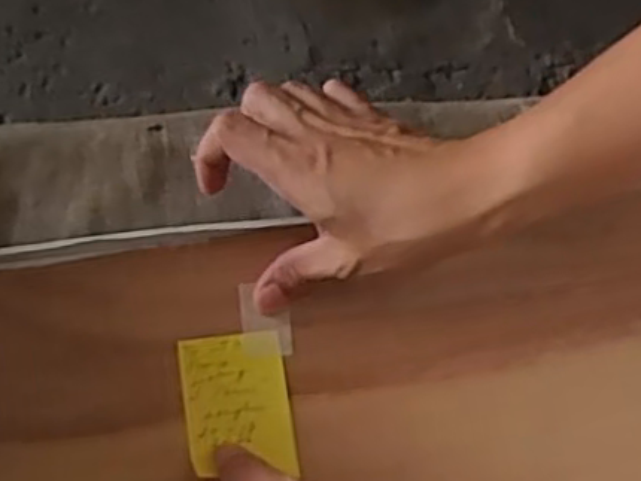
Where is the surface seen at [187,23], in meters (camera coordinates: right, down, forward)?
(-0.199, -0.325, 1.426)

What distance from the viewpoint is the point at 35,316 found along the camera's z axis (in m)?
0.475

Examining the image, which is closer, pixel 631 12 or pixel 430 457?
pixel 430 457

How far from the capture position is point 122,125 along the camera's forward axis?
0.521 metres

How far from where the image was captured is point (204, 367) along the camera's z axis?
47.8cm

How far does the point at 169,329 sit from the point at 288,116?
0.123 m

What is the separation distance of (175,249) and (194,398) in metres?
0.081

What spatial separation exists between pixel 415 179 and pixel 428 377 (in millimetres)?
109

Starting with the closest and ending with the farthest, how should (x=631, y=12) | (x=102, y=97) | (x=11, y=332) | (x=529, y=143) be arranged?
(x=529, y=143), (x=11, y=332), (x=102, y=97), (x=631, y=12)

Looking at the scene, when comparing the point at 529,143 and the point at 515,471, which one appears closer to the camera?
the point at 529,143

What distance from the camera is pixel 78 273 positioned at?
19.32 inches

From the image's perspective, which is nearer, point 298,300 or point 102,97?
point 298,300

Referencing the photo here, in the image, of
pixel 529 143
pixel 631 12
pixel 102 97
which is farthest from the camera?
pixel 631 12

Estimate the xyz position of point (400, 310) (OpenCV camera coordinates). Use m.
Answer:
(0.041, 0.036, 0.502)

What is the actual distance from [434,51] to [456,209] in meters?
1.043

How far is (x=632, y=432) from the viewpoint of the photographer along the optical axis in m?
0.489

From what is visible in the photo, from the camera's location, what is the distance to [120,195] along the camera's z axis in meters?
0.505

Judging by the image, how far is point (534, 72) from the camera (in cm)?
141.8

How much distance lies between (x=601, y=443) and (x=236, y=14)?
107.6cm

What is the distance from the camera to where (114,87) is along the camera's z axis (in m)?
1.385

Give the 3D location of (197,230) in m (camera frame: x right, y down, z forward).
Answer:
(-0.064, -0.005, 0.498)

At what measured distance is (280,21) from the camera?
4.627 feet

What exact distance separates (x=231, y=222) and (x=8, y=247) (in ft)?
0.379
